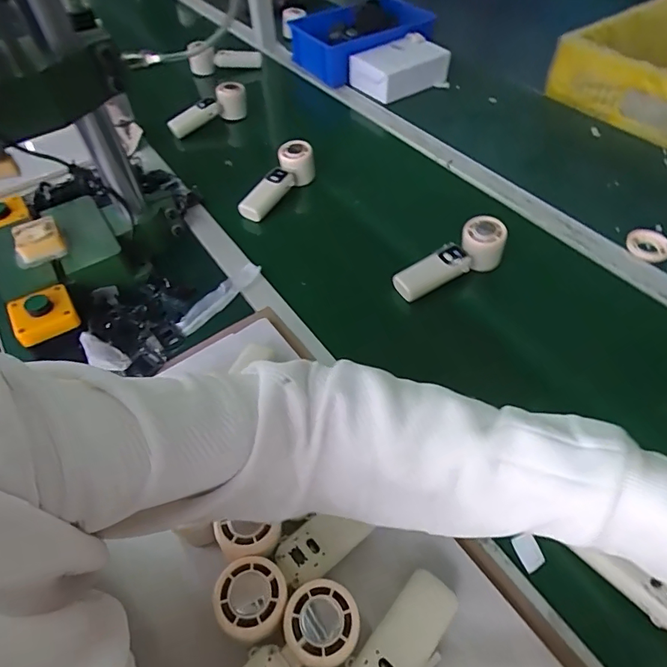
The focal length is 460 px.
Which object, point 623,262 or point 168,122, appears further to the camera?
point 168,122

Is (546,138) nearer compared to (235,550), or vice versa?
(235,550)

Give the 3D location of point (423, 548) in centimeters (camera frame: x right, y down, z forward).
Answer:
(7.9, 18.8, 39.9)

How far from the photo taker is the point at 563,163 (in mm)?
882

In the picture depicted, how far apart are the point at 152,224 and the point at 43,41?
252 millimetres

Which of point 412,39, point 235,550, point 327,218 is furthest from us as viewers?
point 412,39

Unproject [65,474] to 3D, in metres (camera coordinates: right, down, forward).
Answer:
(-0.123, 0.065, 0.210)

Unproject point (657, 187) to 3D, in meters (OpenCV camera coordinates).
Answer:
(0.560, -0.252, 0.791)

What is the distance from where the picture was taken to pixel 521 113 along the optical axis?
904 millimetres

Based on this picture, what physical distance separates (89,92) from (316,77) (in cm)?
61.5

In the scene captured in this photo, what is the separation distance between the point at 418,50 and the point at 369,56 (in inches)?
4.11

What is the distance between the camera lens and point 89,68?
1.728 ft

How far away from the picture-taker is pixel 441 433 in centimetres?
27.2

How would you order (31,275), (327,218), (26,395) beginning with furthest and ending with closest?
1. (327,218)
2. (31,275)
3. (26,395)

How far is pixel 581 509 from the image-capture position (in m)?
0.242

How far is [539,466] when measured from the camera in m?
0.252

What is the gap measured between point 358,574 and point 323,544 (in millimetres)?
40

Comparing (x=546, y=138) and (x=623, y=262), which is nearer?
(x=623, y=262)

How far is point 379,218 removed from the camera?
0.733 meters

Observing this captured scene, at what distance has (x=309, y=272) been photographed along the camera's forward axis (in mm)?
771

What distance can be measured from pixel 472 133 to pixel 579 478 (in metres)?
0.863

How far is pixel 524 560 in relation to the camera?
421mm

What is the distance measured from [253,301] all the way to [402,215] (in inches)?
11.31
